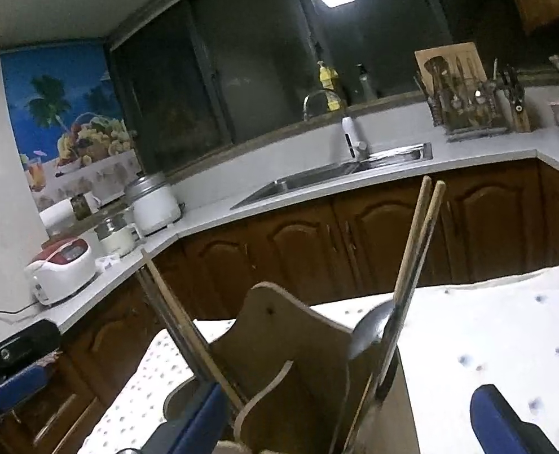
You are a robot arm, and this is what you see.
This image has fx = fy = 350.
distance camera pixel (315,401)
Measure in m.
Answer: Depth: 0.207 m.
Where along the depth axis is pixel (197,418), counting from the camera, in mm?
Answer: Close to 91 mm.
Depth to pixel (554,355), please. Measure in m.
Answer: Roughly 0.249 m from the viewpoint.
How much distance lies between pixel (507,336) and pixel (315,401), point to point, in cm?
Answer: They're about 24.8 cm apart.
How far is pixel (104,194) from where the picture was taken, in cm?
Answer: 198.4 cm from the camera.
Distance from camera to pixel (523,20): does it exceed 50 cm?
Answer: Yep
